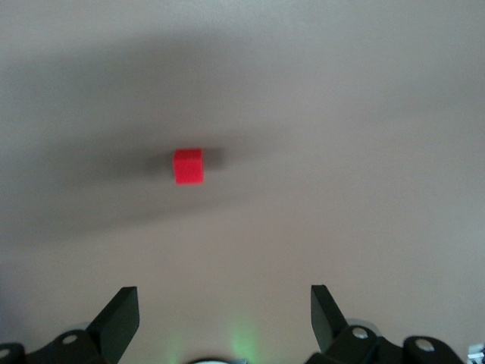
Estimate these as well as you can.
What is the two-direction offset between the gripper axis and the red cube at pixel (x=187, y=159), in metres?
left by 0.06 metres, then up by 0.07 metres
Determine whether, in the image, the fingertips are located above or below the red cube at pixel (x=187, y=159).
below
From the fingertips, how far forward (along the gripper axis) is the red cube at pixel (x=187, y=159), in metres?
approximately 0.21 metres
